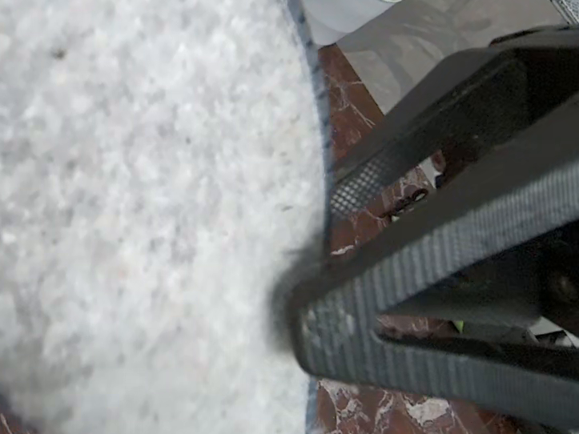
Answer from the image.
The point at (315, 106) is at a depth of 11.0 cm.
The distance separating the point at (536, 151) and the point at (315, 106) is roughly 3.7 cm.
From the camera's viewpoint, the farther of the point at (549, 362) and the point at (98, 339) is the point at (549, 362).
The depth of the point at (536, 151) is 11.1 cm.
In the real scene, the point at (219, 423) and the point at (182, 134) are separated by 5.0 cm, point to point.
The point at (219, 423) lies at roughly 10.2 cm from the camera.
The distance between the lens and the point at (75, 178) is 7.3 cm.
